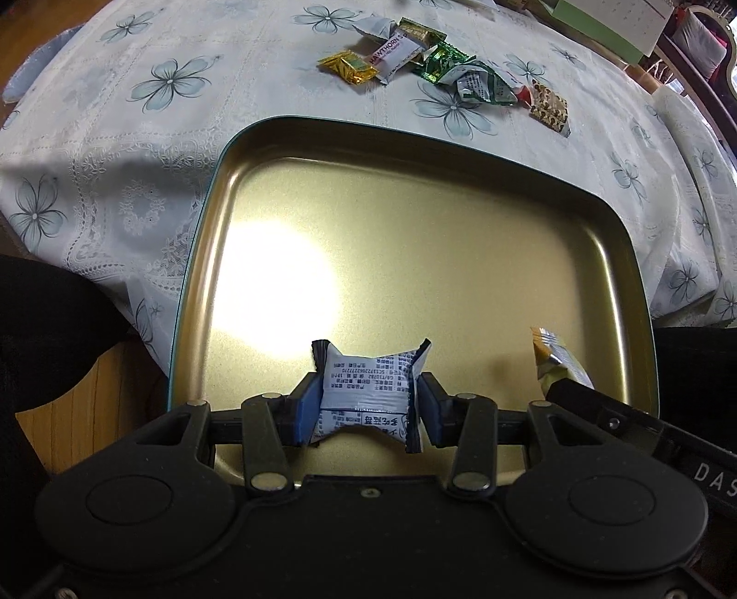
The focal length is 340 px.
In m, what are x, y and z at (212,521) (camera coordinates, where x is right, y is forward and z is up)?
(-0.027, 0.045, -0.038)

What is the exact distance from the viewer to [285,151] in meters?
0.20

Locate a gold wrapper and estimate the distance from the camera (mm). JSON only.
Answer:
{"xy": [348, 66], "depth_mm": 238}

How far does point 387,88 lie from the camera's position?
258 millimetres

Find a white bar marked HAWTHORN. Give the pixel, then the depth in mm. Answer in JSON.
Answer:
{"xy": [398, 50], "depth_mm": 248}

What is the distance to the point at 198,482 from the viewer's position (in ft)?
0.18

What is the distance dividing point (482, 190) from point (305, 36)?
0.23 m

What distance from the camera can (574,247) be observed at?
247mm

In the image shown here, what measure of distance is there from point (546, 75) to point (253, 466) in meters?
0.51

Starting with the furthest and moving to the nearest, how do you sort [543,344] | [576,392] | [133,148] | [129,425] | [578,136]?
[129,425]
[578,136]
[133,148]
[543,344]
[576,392]

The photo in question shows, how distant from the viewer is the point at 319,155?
0.21 metres

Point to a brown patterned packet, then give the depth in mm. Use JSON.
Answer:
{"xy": [547, 108], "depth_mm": 287}

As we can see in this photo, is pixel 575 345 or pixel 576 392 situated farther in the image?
pixel 575 345

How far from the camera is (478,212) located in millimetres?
231

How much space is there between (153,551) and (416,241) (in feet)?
0.67

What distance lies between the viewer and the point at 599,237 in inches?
9.99

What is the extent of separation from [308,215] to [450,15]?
39.2 centimetres

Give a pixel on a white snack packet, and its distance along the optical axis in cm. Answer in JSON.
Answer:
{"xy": [365, 390], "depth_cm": 14.9}

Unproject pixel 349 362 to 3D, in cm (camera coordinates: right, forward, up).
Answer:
(-1.0, 15.5, -2.8)

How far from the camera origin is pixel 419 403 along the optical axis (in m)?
0.14

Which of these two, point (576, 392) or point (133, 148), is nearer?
point (576, 392)
